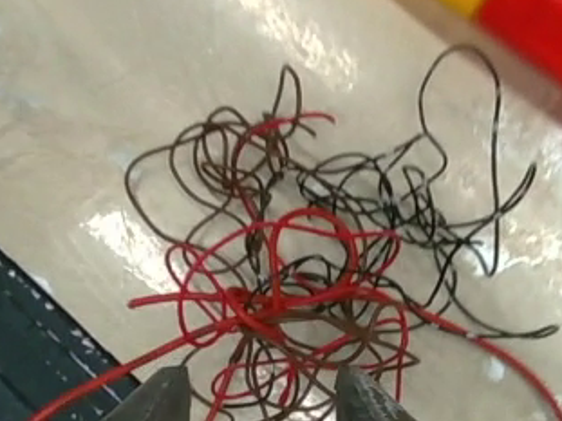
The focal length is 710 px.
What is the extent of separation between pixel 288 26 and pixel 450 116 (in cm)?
7.9

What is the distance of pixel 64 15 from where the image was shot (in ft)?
1.088

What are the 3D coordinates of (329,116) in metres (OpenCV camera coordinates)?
(0.020, -0.039, 0.308)

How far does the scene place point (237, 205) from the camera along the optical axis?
311 mm

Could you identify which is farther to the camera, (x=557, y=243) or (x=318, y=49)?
(x=318, y=49)

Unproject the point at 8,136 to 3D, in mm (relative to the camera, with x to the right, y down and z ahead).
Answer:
(-126, -34, 330)

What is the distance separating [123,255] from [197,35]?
0.102 m

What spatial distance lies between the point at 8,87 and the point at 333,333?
18.6 cm

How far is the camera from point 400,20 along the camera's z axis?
0.309 meters

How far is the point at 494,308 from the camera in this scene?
0.292m

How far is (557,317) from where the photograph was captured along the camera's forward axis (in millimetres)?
288

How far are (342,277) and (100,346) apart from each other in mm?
113

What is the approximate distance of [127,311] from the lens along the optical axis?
0.313 meters

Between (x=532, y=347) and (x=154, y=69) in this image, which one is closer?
(x=532, y=347)

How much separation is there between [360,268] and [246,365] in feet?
0.212

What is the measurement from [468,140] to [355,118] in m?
0.048

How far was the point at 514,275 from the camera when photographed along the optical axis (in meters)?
0.292

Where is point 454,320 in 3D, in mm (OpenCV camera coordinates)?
(72, 46, 293)

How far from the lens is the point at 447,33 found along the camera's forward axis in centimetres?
30.6

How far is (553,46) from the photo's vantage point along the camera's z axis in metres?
0.265
